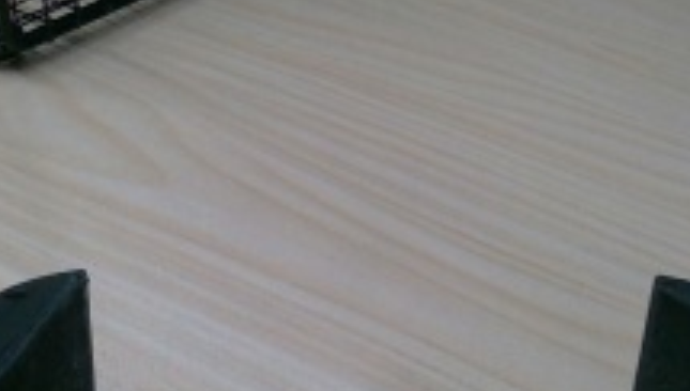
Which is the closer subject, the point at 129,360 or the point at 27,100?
the point at 129,360

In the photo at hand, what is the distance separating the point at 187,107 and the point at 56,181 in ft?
0.166

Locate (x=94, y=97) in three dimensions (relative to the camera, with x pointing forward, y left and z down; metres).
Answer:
(0.207, 0.075, -0.029)

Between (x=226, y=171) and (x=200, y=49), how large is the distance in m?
0.067

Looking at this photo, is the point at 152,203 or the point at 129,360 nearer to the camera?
the point at 129,360

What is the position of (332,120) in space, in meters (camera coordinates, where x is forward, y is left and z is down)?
(0.222, 0.005, -0.023)

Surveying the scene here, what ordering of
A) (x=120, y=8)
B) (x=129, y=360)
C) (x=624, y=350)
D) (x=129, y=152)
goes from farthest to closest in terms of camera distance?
(x=120, y=8) → (x=129, y=152) → (x=624, y=350) → (x=129, y=360)

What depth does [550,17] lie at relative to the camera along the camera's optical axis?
1.039ft

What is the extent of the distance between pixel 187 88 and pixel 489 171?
0.097 m

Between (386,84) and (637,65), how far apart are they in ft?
0.383

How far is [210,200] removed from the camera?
0.182 metres

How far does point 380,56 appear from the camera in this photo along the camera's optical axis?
260 mm

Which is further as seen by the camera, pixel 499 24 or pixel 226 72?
pixel 499 24

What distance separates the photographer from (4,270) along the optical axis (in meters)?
0.150

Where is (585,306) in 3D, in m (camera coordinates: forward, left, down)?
(0.179, -0.061, 0.028)

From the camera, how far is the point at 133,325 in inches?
5.73

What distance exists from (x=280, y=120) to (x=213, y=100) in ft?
0.072

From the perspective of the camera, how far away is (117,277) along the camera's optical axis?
0.509 ft

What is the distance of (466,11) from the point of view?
30.6 cm

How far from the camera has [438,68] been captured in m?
0.262

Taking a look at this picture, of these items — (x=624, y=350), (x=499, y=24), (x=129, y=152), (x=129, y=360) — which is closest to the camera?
(x=129, y=360)

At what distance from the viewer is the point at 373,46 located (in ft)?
0.871

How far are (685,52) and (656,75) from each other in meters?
0.033
